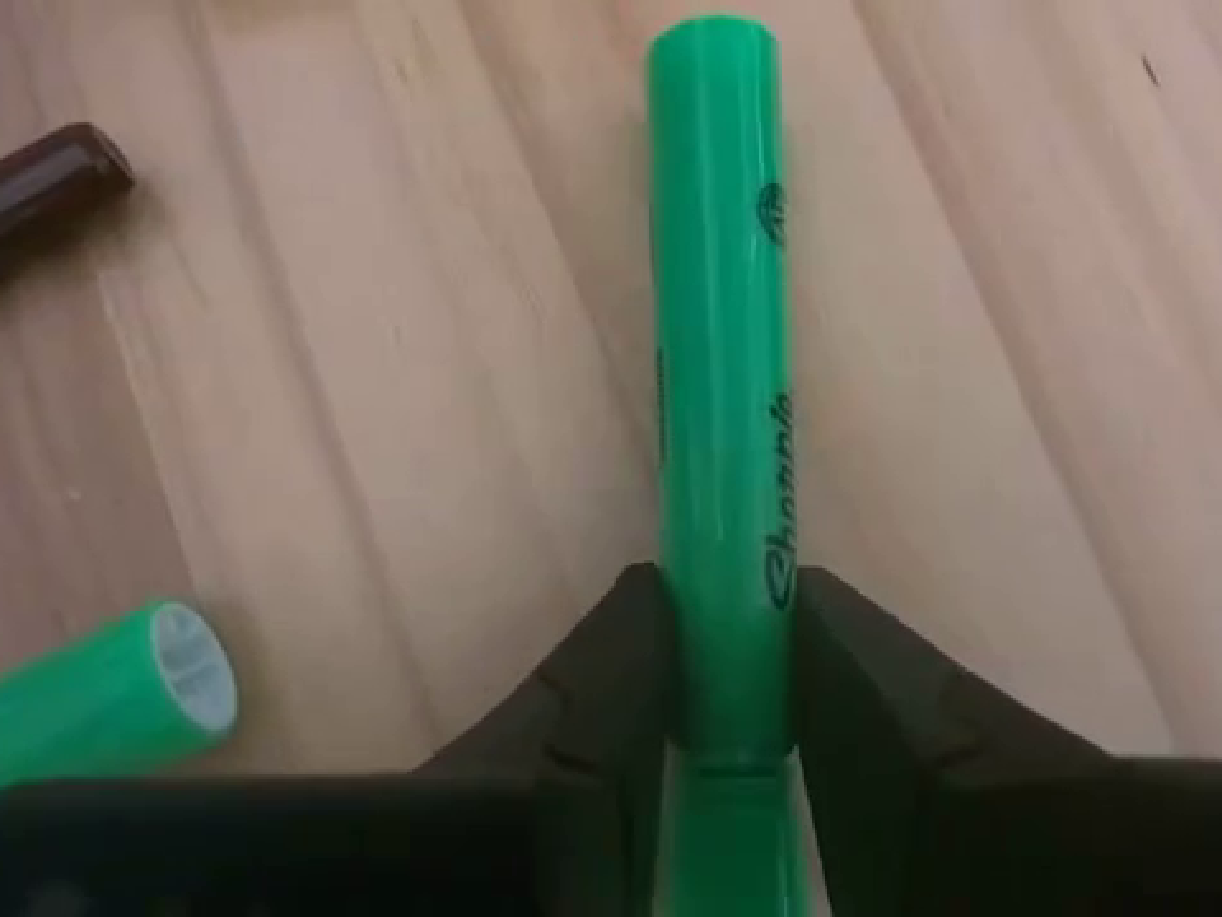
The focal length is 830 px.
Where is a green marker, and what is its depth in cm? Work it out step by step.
Position in the image: (716, 383)
Endpoints: (660, 467), (789, 465)
Size in the image = sqrt((789 - 660)^2 + (467 - 465)^2) = 129 px
True size ≈ 1.5 cm
Depth = focal length * true size / size in the image = 830 * 1.5 / 129 = 9.7 cm
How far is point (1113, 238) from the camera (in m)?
0.116
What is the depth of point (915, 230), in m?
0.113
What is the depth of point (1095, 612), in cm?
10.9
